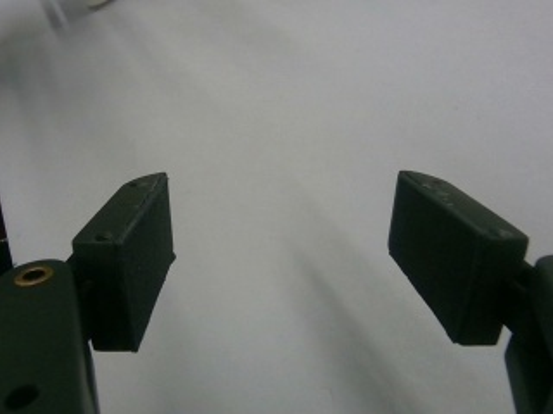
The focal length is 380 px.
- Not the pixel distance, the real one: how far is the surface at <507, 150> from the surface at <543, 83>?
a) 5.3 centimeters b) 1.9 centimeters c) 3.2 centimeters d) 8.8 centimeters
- a)
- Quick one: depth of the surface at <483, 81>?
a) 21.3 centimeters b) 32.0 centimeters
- a)
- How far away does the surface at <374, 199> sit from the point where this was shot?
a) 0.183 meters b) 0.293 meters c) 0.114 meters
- a)
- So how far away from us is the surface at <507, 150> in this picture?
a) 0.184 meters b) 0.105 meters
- a)
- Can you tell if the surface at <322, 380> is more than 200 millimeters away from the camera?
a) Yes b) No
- b)
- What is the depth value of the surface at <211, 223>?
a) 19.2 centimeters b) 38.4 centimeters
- a)
